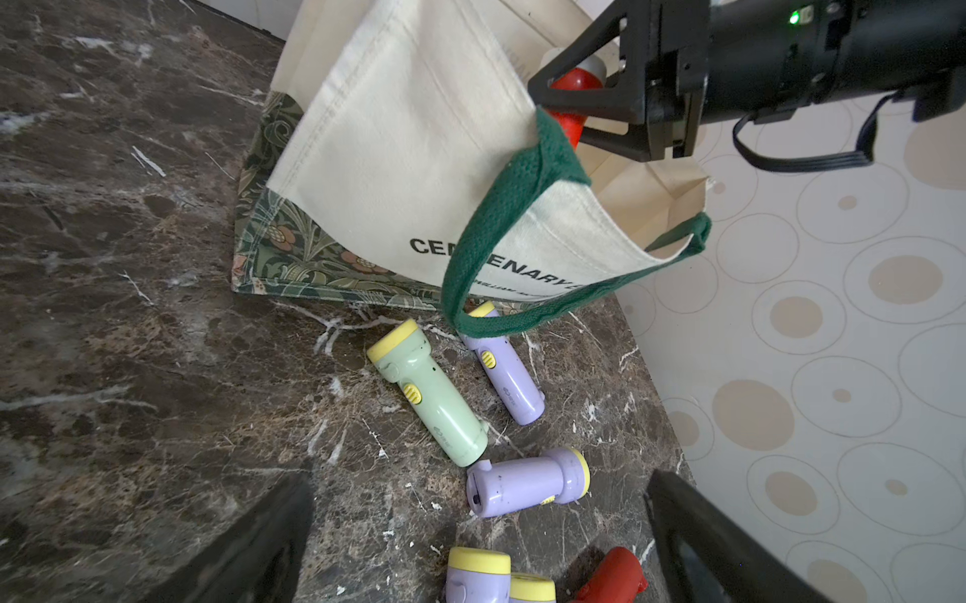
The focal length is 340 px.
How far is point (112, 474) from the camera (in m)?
0.173
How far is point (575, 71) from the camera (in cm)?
22.2
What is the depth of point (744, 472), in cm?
54.9
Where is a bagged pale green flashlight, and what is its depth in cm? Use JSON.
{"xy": [400, 357], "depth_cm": 25.7}
